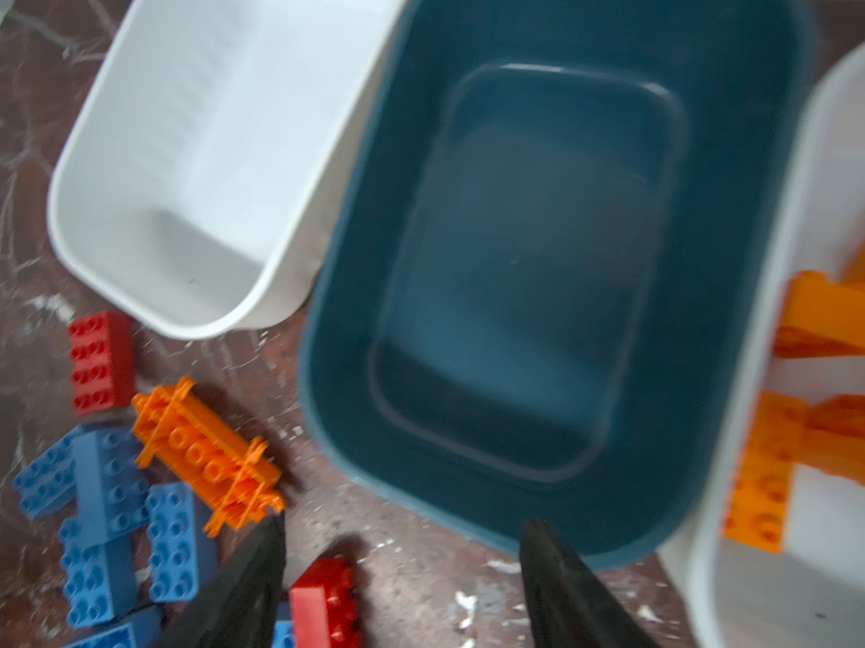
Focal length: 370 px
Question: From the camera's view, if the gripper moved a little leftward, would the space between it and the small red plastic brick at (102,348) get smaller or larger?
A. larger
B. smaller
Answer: B. smaller

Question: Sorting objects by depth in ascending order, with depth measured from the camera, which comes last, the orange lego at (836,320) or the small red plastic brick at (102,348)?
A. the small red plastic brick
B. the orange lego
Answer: A. the small red plastic brick

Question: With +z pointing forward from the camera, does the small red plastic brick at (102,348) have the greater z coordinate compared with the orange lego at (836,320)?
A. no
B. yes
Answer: B. yes

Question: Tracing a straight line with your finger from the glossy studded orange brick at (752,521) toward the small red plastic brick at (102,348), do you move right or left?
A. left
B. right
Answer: A. left

